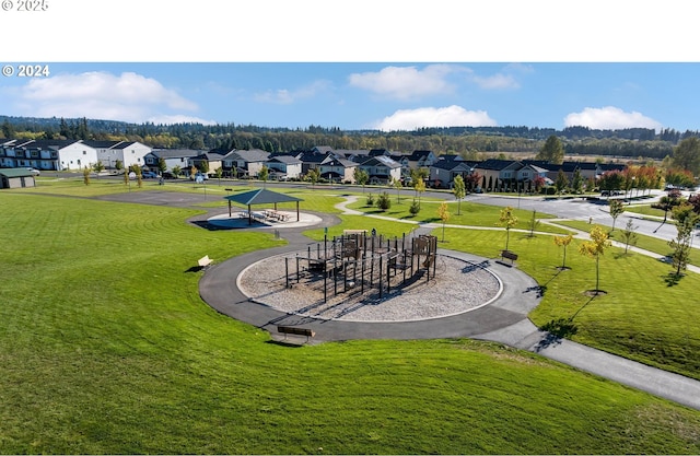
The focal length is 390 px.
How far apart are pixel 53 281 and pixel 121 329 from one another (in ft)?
30.6

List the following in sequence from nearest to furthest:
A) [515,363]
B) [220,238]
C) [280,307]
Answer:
[515,363]
[280,307]
[220,238]

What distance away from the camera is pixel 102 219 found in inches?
1704

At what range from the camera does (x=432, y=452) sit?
10375 mm

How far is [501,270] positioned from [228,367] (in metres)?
21.1

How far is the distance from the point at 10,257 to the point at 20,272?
16.1ft

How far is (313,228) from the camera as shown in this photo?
41.8 metres

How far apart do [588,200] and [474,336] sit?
69437mm

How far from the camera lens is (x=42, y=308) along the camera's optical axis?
1891cm

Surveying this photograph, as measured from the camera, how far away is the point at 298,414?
1175 cm

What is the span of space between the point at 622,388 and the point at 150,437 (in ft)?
53.9

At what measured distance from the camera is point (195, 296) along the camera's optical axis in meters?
22.4

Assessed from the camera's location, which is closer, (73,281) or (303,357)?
(303,357)

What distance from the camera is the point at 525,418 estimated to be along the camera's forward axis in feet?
39.3

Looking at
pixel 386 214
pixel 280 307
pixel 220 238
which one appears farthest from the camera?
pixel 386 214

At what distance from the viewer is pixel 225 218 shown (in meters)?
45.7

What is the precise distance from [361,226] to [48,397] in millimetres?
33307

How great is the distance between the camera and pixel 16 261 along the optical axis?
26875 millimetres

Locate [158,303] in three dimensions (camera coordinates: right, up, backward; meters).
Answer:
(-10.29, -4.05, -20.66)

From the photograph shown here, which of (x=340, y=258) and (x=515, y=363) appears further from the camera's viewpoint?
(x=340, y=258)

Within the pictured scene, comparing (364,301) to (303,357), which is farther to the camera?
(364,301)

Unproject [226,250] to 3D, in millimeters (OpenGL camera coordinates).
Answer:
(-10126, -1890, -31703)

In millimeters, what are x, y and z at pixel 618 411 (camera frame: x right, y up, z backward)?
(8925, -6107, -12805)
